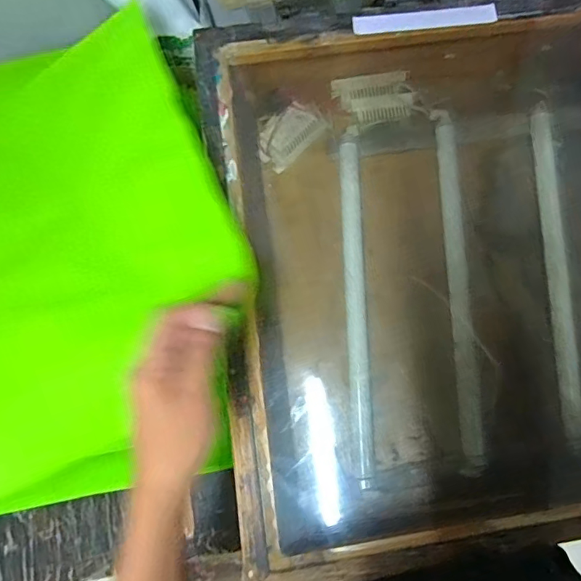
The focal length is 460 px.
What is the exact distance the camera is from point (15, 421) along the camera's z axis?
1.699ft

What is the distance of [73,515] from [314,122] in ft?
1.919

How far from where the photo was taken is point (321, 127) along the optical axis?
0.628 meters

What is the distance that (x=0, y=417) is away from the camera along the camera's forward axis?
515 millimetres

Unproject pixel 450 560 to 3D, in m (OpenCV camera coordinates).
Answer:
(0.153, 0.255, 0.400)

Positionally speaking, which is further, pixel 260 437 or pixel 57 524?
pixel 57 524

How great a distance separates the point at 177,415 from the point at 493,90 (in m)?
0.605

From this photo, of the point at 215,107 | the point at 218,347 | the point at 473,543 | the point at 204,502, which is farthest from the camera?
the point at 204,502

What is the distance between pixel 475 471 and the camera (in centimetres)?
49.4

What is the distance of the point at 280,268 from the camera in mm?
629

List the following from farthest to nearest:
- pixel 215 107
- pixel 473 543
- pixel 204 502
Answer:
pixel 204 502, pixel 215 107, pixel 473 543

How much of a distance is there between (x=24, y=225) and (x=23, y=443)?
227 millimetres

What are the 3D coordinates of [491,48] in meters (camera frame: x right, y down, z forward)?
(0.268, -0.317, 0.582)

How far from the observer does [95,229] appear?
0.546 metres

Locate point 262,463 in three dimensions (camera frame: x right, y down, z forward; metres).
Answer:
(-0.022, 0.170, 0.451)

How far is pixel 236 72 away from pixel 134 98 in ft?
0.435

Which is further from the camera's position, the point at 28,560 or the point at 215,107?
the point at 28,560

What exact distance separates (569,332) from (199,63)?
1.716 ft

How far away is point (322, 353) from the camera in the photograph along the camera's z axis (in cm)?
57.9

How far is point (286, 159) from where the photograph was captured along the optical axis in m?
0.645

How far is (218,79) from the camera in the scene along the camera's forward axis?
21.44 inches

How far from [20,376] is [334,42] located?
0.491 m

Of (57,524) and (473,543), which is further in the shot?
(57,524)
